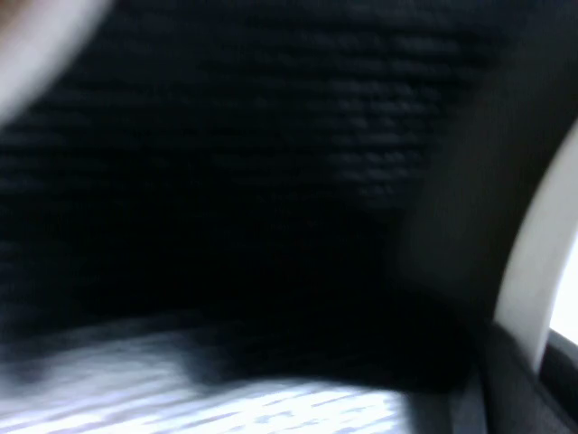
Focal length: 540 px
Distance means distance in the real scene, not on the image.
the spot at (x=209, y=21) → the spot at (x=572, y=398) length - 9.0 centimeters
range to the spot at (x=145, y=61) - 9.9 centimeters
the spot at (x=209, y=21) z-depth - 10.3 centimeters
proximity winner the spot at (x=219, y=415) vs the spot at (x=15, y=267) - the spot at (x=15, y=267)
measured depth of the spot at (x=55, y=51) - 9.3 centimeters
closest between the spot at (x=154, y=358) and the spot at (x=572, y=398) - the spot at (x=572, y=398)
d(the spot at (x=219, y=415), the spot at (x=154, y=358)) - 2.1 centimeters
